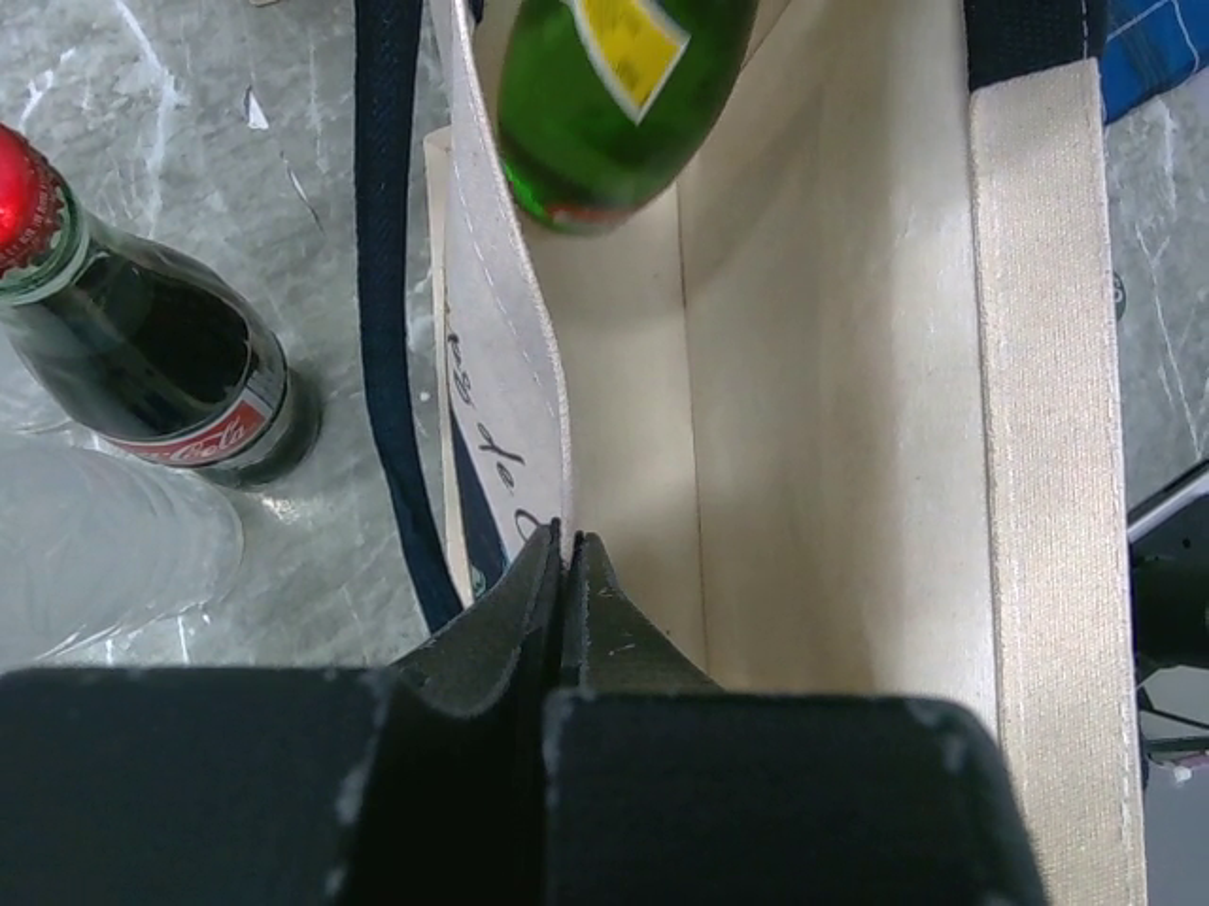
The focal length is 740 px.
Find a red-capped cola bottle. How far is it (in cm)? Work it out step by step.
Position in the image: (161, 369)
Edges: (64, 411), (179, 251)
Size in pixels = sqrt((179 - 64)**2 + (411 - 251)**2) = 197 px
Actual size ~ 5.0 cm
Depth = focal length * actual size / size in pixels = 740 * 5.0 / 197 = 18.8 cm
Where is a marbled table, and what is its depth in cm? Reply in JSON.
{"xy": [284, 114], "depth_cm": 36.9}
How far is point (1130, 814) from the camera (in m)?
0.17
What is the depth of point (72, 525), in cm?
18.7
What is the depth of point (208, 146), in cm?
35.8
